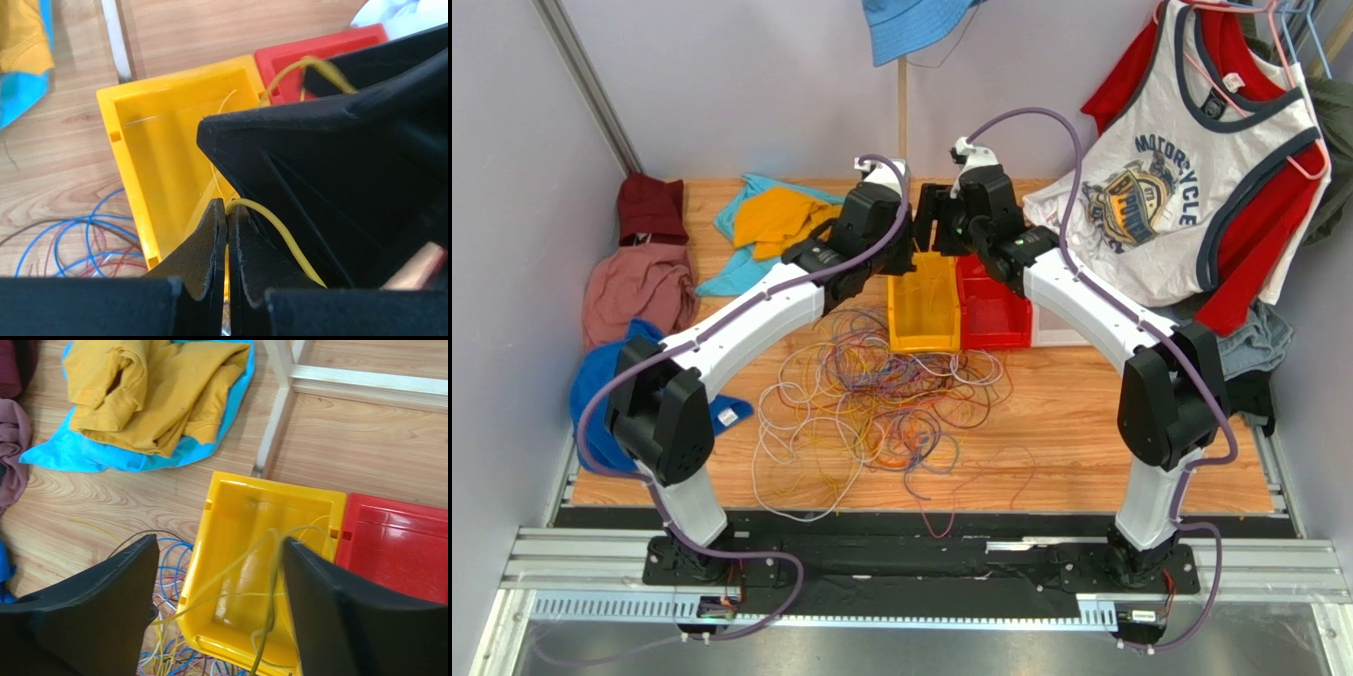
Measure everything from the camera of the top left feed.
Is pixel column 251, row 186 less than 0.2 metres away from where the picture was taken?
Yep.
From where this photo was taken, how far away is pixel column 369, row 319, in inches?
It's about 1.2 inches away.
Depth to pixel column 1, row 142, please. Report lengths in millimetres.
315 millimetres, roughly.
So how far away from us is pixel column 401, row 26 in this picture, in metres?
Estimated at 0.343 metres.
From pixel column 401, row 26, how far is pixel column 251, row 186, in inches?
~11.9 inches
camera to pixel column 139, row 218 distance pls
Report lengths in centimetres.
Depth: 25.4 centimetres.
